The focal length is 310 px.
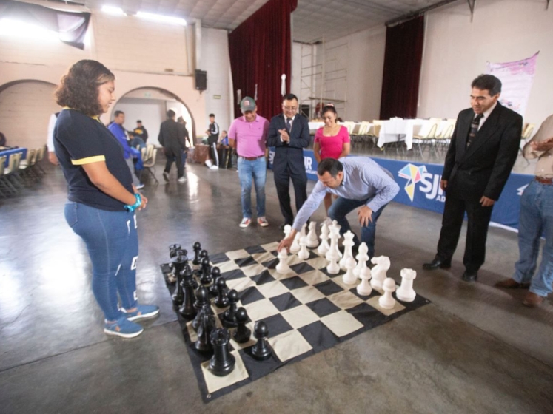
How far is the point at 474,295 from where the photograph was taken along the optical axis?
191 cm

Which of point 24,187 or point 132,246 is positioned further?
point 24,187

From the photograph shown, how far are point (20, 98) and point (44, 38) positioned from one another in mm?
2076

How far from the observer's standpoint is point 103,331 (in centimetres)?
166

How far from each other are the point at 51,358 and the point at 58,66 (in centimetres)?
1071

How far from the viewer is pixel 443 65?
8651mm

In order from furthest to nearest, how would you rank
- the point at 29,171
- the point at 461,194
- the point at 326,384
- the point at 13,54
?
the point at 13,54 → the point at 29,171 → the point at 461,194 → the point at 326,384

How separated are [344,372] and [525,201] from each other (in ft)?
5.04

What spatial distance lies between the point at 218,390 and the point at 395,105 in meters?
10.6

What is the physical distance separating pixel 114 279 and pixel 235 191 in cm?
380

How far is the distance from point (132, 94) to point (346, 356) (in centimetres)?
1327

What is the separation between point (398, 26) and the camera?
31.6 feet

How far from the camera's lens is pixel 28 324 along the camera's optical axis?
5.75 ft

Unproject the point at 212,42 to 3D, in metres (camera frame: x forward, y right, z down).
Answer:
(11.17, -2.29, -5.98)

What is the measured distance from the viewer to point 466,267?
2.10m

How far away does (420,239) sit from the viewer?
288 cm

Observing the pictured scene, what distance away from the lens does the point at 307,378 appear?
4.23ft

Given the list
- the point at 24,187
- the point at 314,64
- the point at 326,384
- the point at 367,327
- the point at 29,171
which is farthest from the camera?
the point at 314,64

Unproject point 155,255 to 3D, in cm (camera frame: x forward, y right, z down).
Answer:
(266, -104, 42)

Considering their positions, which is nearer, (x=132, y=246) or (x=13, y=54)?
(x=132, y=246)

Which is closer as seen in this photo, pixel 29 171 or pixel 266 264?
pixel 266 264

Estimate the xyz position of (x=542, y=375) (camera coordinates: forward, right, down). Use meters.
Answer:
(1.27, 1.14, 0.72)

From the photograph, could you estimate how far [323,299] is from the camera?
1.84 metres
